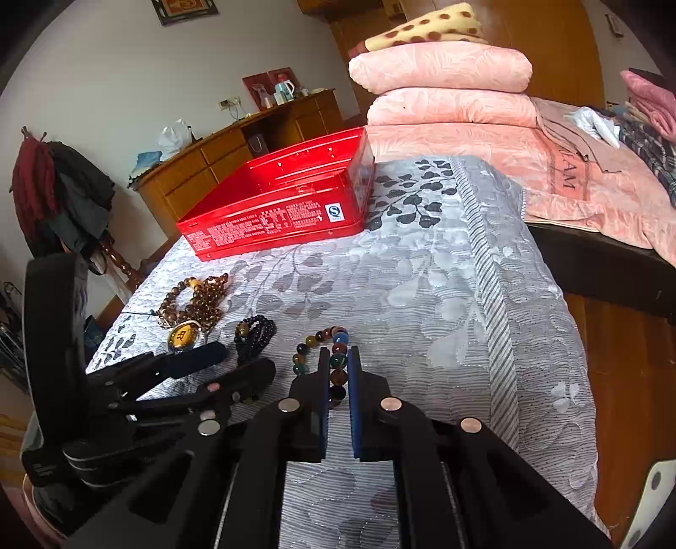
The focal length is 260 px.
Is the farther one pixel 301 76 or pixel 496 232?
pixel 301 76

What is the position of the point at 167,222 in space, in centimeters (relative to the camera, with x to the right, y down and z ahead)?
(-118.9, -45.8, 149.5)

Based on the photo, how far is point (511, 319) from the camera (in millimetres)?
143

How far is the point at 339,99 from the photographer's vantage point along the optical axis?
3079mm

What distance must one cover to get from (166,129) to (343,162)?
5.312ft

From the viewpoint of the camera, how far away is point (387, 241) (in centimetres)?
24.1

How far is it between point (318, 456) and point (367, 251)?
0.197 meters

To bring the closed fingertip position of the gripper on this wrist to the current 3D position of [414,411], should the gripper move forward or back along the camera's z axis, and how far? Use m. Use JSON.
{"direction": "back", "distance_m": 0.055}

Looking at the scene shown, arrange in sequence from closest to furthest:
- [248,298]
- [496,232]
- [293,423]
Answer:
[293,423] → [496,232] → [248,298]

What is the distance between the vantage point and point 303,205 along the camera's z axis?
248 millimetres

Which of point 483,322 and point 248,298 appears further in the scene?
point 248,298

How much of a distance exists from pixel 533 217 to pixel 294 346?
2.328ft

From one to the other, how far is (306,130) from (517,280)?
2517 mm

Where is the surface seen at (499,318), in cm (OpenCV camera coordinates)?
(10.6, 2.0, 14.7)

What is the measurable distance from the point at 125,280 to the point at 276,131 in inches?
72.33

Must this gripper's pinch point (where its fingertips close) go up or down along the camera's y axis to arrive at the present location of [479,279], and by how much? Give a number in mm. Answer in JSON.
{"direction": "up", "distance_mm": 43}

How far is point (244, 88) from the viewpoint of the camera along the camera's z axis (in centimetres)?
189.3

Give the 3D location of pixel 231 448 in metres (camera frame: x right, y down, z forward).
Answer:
(-0.031, 0.047, 0.061)

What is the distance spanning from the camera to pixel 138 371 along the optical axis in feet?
0.436

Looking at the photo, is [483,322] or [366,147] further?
[366,147]

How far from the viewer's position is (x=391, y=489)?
0.097m

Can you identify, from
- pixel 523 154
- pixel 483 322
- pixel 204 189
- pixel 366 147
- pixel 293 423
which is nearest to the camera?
pixel 293 423

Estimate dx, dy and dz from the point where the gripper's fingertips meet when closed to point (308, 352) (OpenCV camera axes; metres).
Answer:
(-0.022, 0.008, 0.048)

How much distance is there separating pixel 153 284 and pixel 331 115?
9.086ft

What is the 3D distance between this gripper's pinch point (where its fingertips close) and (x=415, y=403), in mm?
50

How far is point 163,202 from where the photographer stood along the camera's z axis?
130.2 cm

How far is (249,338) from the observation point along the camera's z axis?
0.194m
